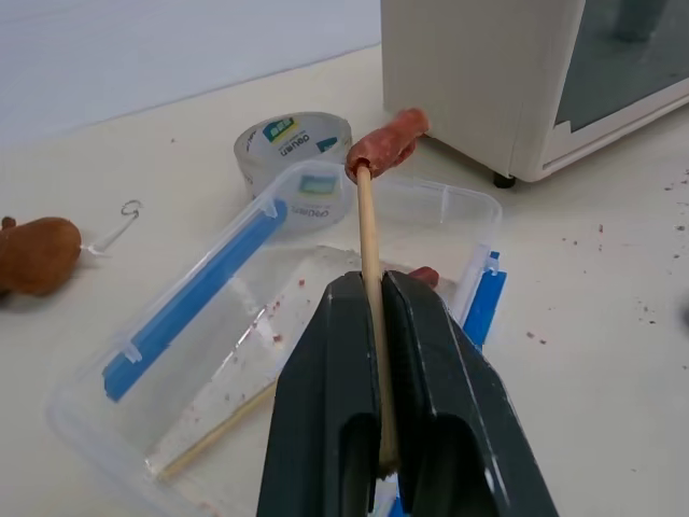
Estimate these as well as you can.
* **the wooden skewer seen at (370, 270) vs the sausage seen at (388, 141) farther:** the sausage
* **depth of the point at (160, 467):** 21cm
* **depth at the point at (252, 396):** 23cm
* **depth of the point at (481, 292):** 23cm
* **camera depth of the point at (124, 257):** 34cm
* **nearer of the point at (578, 143) and the point at (158, 346):** the point at (158, 346)
